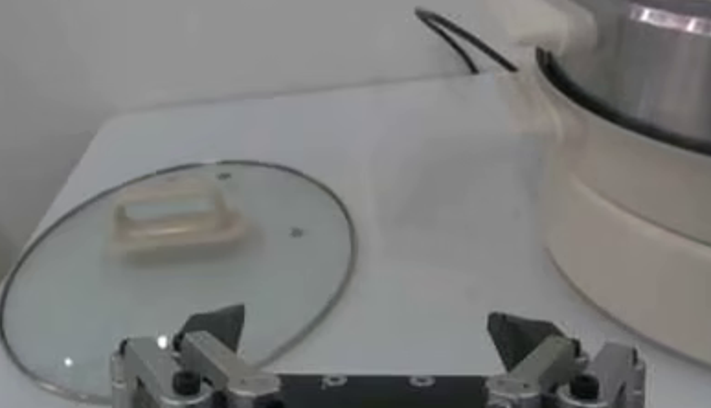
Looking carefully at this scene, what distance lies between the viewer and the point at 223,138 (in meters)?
0.662

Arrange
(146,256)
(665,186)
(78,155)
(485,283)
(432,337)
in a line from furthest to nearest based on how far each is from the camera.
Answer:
(78,155) → (146,256) → (485,283) → (432,337) → (665,186)

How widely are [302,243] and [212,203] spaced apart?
8.1 centimetres

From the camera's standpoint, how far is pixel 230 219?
0.490m

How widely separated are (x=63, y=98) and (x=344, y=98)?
1.137 feet

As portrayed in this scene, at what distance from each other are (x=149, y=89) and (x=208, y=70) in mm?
78

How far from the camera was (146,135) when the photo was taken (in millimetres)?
684

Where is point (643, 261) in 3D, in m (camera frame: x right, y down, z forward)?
(0.168, 0.033, 0.359)

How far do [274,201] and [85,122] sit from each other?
34.3 cm

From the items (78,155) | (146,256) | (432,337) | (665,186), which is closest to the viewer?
(665,186)

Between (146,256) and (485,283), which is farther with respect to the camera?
(146,256)

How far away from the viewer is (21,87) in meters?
0.714

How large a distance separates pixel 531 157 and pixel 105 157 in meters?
0.446

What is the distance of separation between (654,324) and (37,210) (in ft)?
2.503

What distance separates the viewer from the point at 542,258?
0.468 meters

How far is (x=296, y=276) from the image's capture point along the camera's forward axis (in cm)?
46.8

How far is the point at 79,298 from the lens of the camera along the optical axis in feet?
1.516

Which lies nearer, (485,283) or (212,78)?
(485,283)

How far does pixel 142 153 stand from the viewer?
0.649 meters

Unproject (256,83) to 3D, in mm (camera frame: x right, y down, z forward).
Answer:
(-122, -147, 730)

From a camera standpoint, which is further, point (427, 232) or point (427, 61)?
point (427, 61)

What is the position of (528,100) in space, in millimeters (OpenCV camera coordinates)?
(109, -66, 383)

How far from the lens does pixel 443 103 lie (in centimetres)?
68.2
